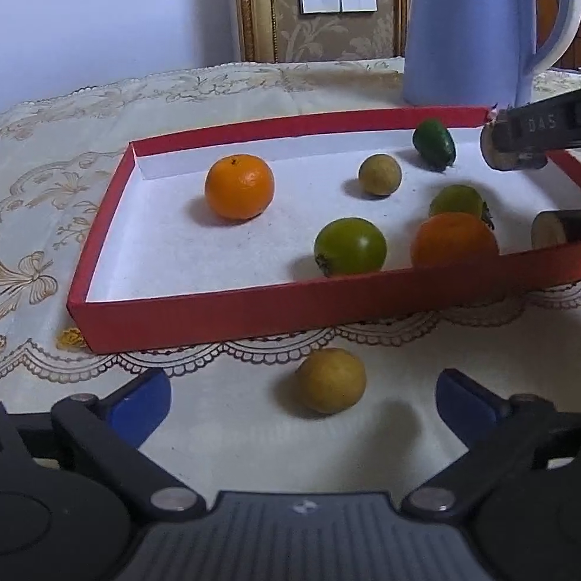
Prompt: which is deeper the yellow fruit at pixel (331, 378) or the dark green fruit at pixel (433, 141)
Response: dark green fruit

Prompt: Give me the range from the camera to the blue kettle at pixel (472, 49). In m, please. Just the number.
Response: 0.38

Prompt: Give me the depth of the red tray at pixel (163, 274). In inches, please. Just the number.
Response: 10

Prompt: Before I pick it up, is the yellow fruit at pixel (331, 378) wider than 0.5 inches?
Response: yep

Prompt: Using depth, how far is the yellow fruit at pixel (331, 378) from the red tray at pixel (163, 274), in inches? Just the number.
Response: 5

